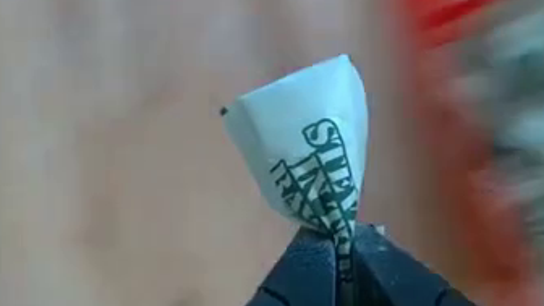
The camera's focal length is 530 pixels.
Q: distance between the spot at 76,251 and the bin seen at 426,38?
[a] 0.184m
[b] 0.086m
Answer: a
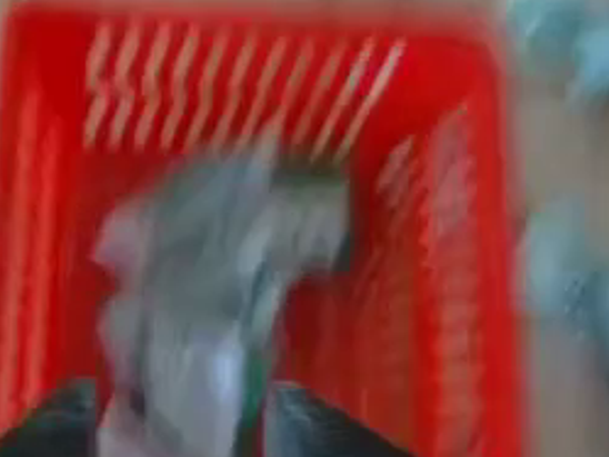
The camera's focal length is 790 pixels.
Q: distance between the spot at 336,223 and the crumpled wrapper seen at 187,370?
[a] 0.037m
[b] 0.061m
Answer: b
